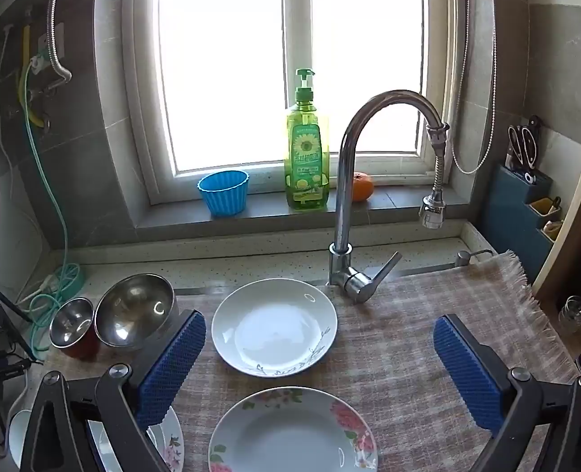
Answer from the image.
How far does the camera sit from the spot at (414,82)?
Roughly 574 millimetres.
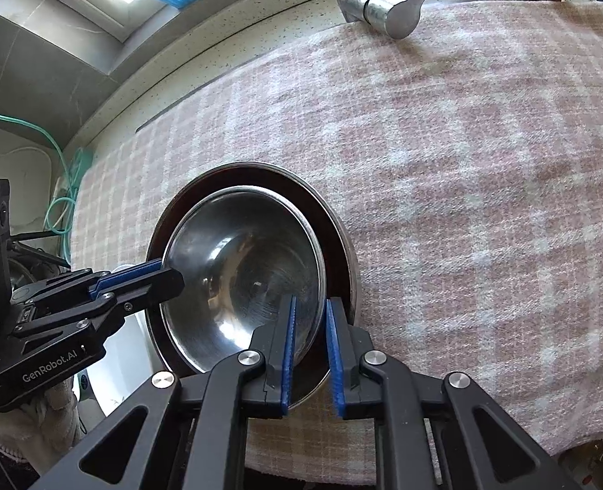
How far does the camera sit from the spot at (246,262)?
Roughly 172 millimetres.
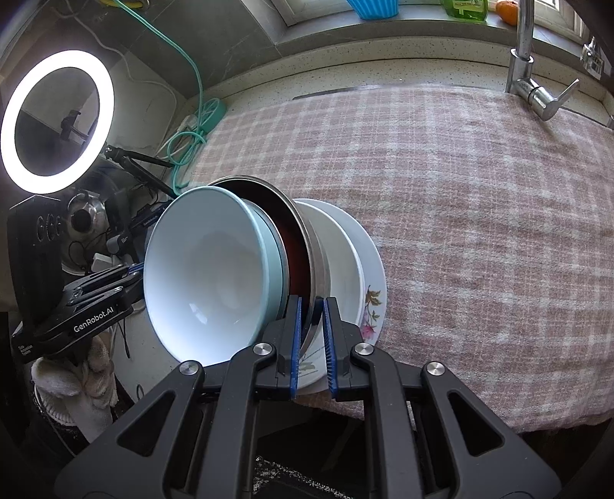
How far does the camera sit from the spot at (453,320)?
Roughly 180 millimetres.
